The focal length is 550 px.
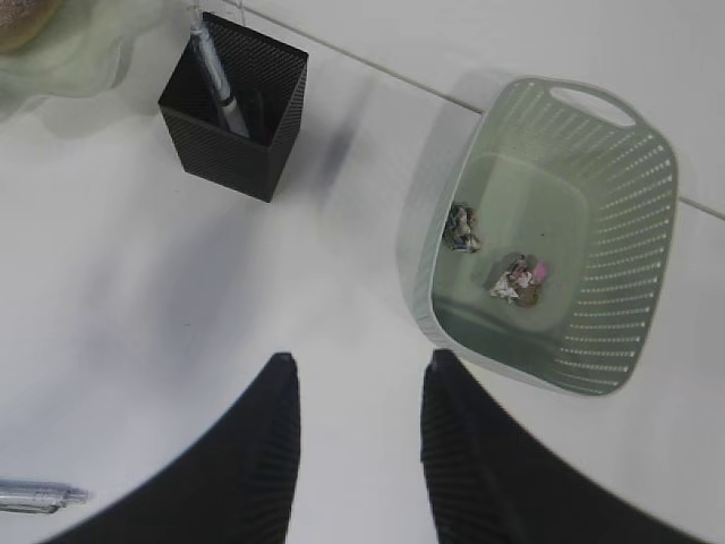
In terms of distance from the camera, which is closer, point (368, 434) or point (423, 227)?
point (368, 434)

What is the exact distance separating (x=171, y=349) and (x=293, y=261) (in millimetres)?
110

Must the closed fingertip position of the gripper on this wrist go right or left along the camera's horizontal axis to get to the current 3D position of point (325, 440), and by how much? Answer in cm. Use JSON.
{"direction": "left", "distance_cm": 2.8}

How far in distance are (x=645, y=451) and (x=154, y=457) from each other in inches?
14.63

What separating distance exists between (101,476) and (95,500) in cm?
1.5

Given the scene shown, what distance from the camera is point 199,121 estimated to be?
0.34 meters

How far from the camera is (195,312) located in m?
0.41

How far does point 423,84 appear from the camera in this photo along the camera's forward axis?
19.31 inches

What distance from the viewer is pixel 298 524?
392 mm

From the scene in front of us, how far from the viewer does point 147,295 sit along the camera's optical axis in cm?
41.3

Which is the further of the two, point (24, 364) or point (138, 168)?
point (138, 168)

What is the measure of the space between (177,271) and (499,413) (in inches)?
14.45

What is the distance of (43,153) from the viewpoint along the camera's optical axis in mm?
426

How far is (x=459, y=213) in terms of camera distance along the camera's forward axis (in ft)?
1.45

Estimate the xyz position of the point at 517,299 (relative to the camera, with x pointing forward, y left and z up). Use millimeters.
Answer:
(435, -119, -38)

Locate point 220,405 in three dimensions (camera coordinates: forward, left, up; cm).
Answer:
(40.2, 10.4, -11.1)

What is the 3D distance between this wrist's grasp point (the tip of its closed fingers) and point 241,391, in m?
0.31

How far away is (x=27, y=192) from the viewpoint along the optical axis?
0.42m

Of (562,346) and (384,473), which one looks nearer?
(384,473)

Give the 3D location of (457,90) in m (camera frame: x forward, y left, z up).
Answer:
(0.494, -0.081, 0.142)

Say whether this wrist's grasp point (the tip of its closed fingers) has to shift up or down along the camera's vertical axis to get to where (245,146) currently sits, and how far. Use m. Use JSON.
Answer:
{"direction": "up", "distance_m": 0.090}

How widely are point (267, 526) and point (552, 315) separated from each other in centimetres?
40.4

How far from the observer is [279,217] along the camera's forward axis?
0.44 m

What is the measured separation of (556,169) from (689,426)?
23.5 centimetres

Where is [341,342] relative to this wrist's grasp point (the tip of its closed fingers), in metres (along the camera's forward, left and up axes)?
(0.305, 0.017, -0.045)
